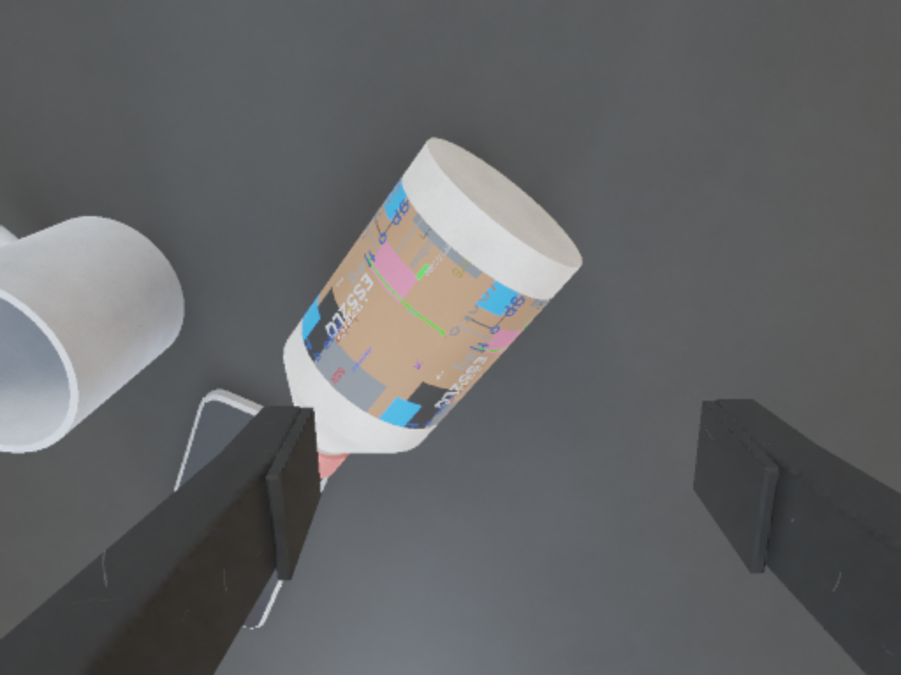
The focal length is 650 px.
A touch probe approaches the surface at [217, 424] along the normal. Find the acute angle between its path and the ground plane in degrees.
90
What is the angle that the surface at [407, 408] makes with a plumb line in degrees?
63
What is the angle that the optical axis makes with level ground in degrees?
64
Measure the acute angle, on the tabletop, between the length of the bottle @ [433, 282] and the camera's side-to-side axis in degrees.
53
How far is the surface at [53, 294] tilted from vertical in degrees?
0
